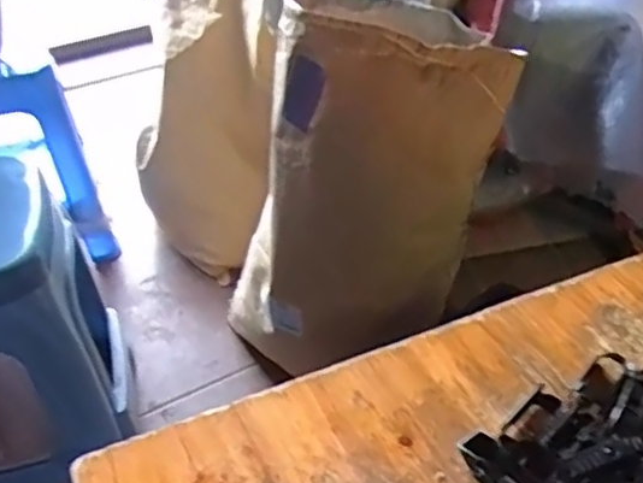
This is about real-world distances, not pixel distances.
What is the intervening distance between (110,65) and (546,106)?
1222 mm

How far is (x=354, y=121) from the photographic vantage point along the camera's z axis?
1039mm

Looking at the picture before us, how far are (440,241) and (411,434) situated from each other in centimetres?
76.8

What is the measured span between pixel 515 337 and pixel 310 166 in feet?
2.084

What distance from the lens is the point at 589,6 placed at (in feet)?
4.358

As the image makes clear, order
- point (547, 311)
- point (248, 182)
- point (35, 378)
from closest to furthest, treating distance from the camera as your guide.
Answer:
point (547, 311)
point (35, 378)
point (248, 182)

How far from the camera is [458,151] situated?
1.093 metres

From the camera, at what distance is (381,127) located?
1054 millimetres

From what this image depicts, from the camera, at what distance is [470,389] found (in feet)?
1.423

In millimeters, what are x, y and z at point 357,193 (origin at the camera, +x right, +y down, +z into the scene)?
(54, -72, 1100)

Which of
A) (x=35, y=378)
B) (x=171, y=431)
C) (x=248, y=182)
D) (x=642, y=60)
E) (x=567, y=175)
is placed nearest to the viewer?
(x=171, y=431)

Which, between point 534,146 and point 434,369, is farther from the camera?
point 534,146

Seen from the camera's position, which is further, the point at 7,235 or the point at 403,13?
the point at 403,13

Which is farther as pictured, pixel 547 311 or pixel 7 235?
pixel 7 235

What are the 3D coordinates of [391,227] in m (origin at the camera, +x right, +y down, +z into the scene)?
(0.110, -0.022, 1.135)

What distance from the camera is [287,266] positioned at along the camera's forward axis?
1.171 meters

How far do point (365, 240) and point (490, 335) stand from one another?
680 mm

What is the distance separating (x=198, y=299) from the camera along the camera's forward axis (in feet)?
5.210

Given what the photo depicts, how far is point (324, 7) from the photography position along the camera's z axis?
44.42 inches

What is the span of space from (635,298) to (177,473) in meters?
0.324

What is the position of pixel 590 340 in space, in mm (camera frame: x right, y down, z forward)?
(173, 64, 465)

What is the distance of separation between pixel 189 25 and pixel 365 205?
2.384ft

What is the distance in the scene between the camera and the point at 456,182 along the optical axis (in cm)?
112.0
